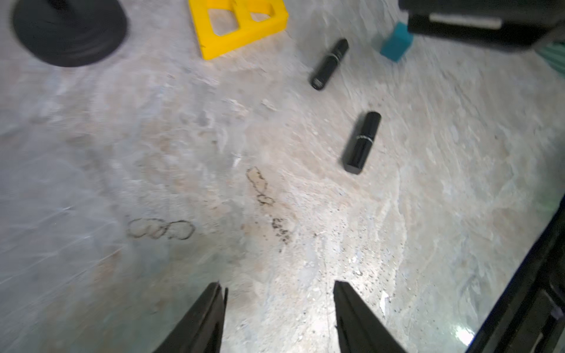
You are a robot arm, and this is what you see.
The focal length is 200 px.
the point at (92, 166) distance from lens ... 20.0 centimeters
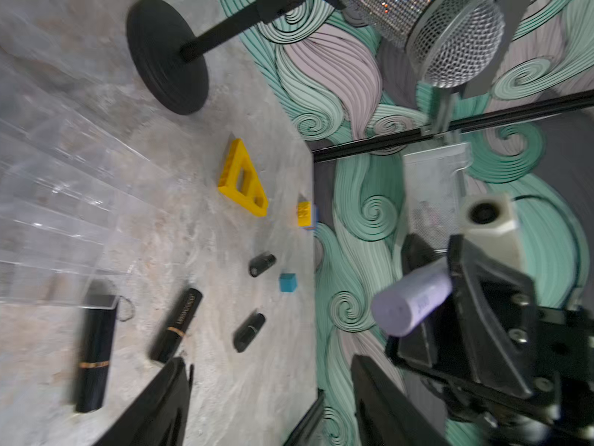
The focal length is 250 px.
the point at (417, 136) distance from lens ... 82.8 centimeters
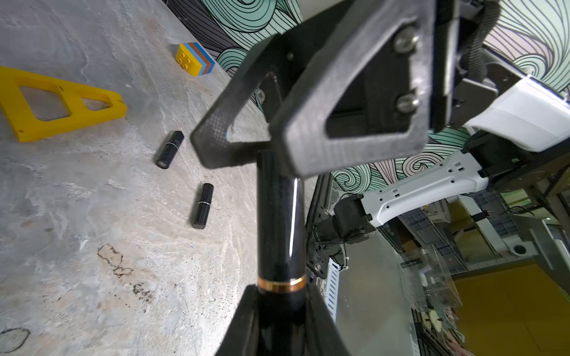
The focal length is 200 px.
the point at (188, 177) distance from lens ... 36.3 centimeters
